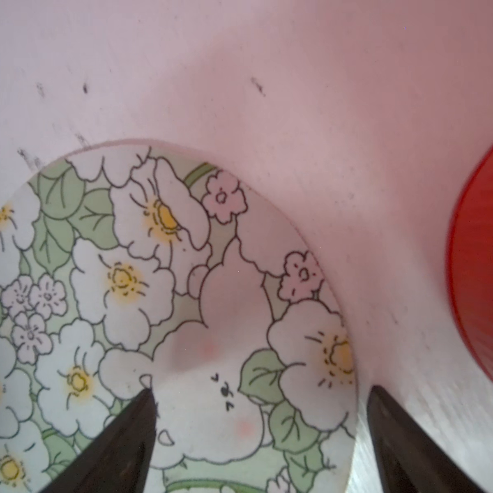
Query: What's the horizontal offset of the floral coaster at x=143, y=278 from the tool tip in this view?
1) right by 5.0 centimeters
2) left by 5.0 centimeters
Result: 2) left by 5.0 centimeters
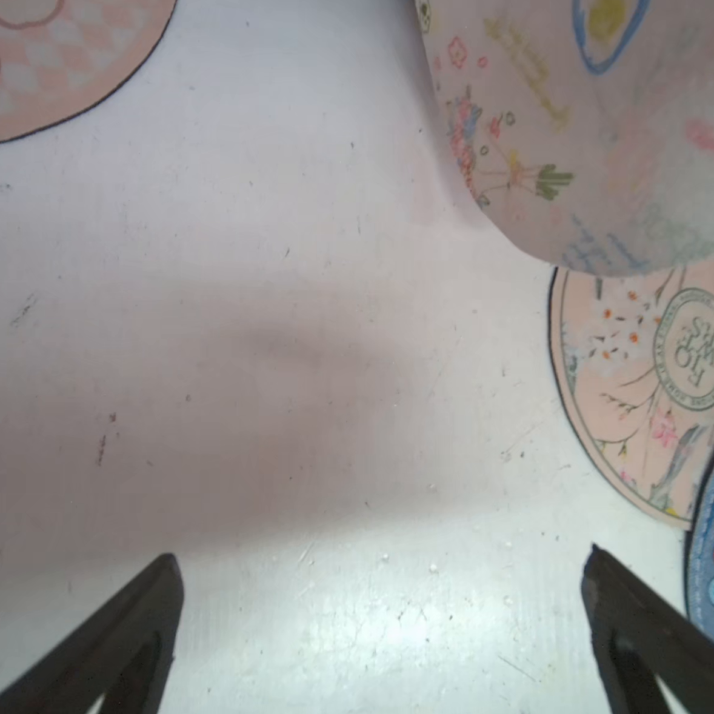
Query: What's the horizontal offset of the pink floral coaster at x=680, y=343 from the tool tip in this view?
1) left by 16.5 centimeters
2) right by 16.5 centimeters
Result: 2) right by 16.5 centimeters
